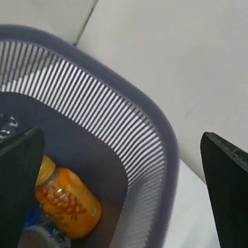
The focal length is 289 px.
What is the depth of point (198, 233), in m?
0.62
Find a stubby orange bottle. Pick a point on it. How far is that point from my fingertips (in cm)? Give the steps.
Where the fingertips would meet: at (121, 137), depth ≈ 14.9 cm
Stubby orange bottle: at (71, 203), depth ≈ 37.6 cm
Ahead = object depth − fingertip depth = 37.6 − 14.9 = 22.7 cm
Right of the fingertips ≈ -7.4 cm
Down from the fingertips ≈ 11.3 cm
Total distance = √(ahead² + right² + down²) = √(22.7² + (-7.4)² + 11.3²) = 26.4 cm
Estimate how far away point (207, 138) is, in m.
0.14
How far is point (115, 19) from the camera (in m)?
0.71
